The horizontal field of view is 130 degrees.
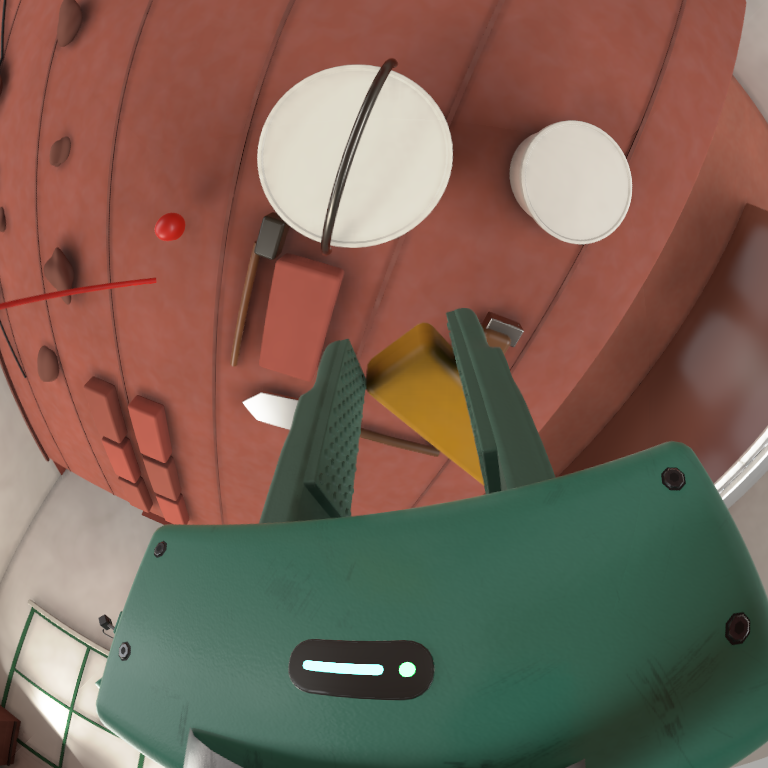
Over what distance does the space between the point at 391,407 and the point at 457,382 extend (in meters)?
0.029

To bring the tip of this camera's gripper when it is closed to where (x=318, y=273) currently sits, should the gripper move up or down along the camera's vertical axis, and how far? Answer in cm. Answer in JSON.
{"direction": "up", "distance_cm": 15.2}

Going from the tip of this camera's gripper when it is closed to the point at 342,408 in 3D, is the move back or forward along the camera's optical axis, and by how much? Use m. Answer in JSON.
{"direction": "back", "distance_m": 0.039}

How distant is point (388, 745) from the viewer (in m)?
0.022

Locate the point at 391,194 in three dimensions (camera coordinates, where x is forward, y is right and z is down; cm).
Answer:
(32.5, 0.8, -20.4)

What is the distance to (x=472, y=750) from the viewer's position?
0.019m

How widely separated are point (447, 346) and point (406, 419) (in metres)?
0.036

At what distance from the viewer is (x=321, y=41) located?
1.029 feet

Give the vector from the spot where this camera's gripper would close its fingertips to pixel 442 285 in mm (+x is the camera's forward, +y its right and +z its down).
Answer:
(415, 92, -148)

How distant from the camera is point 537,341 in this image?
0.612 metres

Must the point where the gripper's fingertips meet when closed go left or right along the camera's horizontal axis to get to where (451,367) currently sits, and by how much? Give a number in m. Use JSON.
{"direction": "right", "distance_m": 0.018}

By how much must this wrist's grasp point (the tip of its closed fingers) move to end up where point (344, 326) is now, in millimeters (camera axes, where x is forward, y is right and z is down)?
(474, -82, -85)

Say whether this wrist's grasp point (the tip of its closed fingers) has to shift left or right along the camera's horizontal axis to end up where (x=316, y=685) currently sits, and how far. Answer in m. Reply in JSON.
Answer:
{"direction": "left", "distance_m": 0.017}

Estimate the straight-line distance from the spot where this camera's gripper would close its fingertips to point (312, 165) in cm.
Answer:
28.4

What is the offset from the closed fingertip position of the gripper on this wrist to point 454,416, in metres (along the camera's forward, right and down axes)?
(-0.001, 0.022, 0.036)

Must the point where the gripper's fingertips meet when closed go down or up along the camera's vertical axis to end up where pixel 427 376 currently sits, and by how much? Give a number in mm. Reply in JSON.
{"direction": "down", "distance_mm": 19}

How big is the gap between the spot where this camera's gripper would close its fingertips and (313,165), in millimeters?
283

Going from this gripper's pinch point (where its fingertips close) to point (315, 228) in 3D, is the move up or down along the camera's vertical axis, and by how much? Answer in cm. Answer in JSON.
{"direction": "up", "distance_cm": 15.6}

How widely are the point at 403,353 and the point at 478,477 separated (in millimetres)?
88

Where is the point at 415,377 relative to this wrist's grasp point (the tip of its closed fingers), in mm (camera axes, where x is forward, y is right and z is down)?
(-14, 4, 19)
